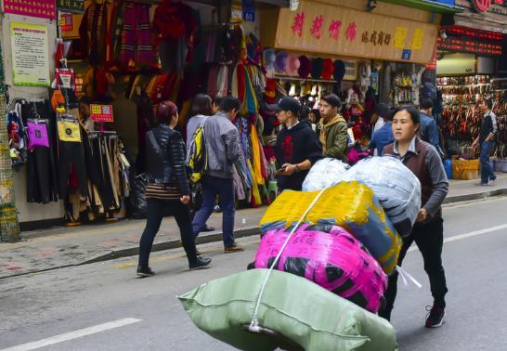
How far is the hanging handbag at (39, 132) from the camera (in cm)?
973.4
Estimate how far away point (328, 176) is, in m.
4.492
